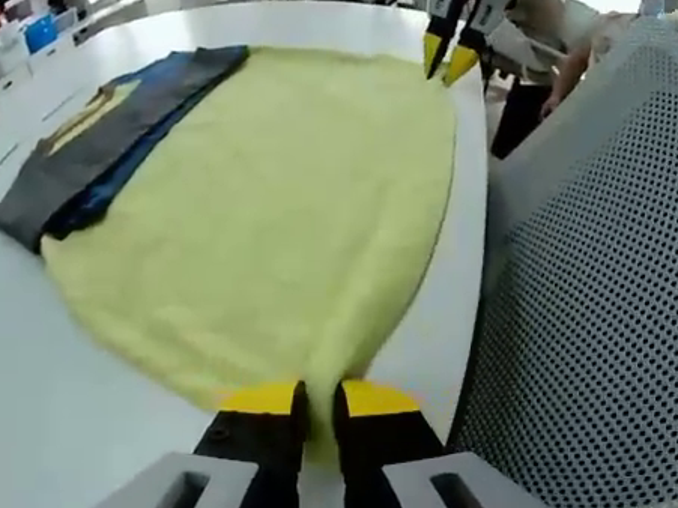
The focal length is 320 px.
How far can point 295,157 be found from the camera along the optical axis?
0.202 m

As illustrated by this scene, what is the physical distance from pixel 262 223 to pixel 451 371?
0.399 feet

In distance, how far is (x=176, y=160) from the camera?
0.203m

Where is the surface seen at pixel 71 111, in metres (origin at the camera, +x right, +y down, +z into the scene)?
(-0.358, -0.192, 0.283)

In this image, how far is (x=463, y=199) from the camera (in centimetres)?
18.3

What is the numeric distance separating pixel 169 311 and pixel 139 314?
0.018 meters

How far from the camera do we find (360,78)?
10.74 inches

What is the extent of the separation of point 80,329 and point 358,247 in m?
0.159

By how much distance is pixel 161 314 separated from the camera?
136 millimetres

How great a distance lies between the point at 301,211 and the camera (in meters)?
0.174

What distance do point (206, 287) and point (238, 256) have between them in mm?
23

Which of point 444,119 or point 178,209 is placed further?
point 444,119

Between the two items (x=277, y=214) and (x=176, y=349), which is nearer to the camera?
(x=176, y=349)

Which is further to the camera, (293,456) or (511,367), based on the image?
(511,367)

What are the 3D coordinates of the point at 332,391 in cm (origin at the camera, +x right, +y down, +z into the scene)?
(-0.2, 5.4, 11.7)

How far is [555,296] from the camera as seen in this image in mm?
126

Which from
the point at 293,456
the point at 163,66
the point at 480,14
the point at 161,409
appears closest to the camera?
the point at 293,456

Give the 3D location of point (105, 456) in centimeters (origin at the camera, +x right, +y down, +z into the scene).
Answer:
(-10.3, 9.4, 9.3)

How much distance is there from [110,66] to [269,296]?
1.795 ft

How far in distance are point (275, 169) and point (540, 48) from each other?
5.443ft

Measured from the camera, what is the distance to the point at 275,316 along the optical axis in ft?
0.456

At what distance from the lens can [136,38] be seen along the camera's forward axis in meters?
0.478

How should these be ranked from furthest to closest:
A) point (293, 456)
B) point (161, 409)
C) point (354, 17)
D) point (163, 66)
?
point (354, 17)
point (163, 66)
point (161, 409)
point (293, 456)
